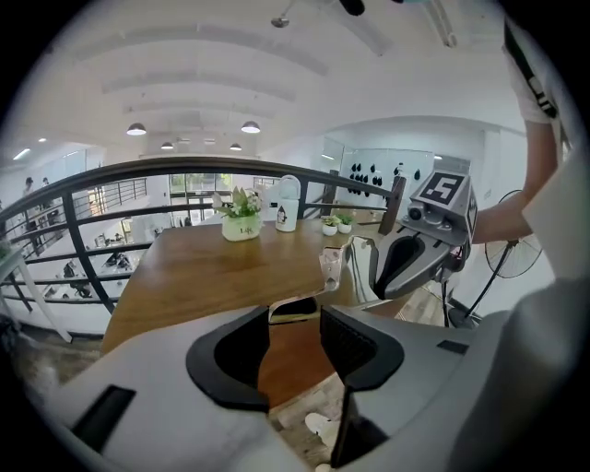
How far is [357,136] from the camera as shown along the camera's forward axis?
137.14 inches

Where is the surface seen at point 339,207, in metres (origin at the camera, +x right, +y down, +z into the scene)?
(0.385, -0.248, 1.159)

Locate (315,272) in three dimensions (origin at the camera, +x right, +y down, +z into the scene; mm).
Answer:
(51, 89, 334)

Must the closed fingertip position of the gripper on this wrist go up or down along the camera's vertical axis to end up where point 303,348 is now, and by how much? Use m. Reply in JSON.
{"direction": "down", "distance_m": 0.101}

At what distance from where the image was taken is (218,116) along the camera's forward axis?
11.839ft

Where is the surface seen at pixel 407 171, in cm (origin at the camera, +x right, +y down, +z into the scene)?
(296.4, -172.5, 286.7)

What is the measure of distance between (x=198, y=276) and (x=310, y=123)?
12.906 ft

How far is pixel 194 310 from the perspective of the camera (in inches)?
7.30

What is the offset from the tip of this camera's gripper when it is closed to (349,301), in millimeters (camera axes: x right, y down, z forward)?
(47, 13, 18)

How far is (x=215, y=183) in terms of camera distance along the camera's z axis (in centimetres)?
529.2

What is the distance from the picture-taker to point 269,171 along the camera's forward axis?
0.714m

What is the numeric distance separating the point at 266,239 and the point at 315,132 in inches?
135.65

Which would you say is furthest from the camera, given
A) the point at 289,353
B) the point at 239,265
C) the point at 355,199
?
the point at 355,199

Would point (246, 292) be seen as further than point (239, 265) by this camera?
No

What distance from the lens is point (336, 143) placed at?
12.371ft

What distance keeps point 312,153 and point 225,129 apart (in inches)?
155.28

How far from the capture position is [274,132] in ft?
13.902

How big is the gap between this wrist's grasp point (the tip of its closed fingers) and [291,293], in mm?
161

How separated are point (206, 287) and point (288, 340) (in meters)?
0.183

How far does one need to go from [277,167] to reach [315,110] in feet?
10.973

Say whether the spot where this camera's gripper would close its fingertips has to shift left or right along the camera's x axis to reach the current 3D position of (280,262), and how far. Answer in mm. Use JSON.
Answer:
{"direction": "left", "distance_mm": 46}

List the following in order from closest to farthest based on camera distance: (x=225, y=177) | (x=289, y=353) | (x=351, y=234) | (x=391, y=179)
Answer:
(x=289, y=353) → (x=351, y=234) → (x=391, y=179) → (x=225, y=177)

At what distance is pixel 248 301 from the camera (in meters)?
0.226

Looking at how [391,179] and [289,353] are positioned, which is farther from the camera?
[391,179]

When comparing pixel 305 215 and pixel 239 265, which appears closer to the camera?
pixel 239 265

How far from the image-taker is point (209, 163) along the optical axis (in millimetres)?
542

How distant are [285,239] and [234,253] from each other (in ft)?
0.630
